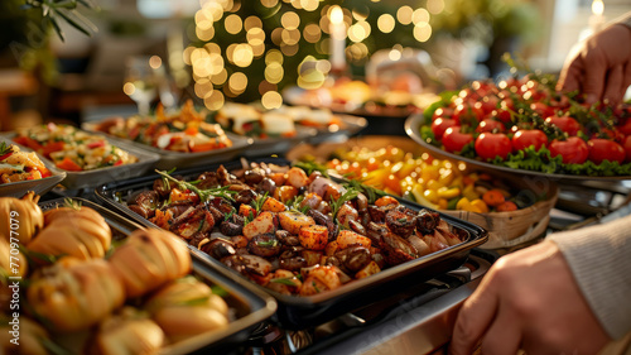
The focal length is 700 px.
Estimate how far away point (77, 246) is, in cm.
53.4
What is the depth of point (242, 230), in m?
0.672
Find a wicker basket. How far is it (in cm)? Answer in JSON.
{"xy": [489, 221], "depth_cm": 77.1}
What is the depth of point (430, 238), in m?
0.689
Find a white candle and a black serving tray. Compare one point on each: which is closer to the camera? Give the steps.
White candle: pixel (337, 38), depth ≈ 158.1 cm
Black serving tray: pixel (330, 298), depth ≈ 56.6 cm
Compare the depths: 56.6 < 158.1
Closer to the camera: black serving tray
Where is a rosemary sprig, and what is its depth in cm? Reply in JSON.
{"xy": [198, 191], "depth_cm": 72.1}
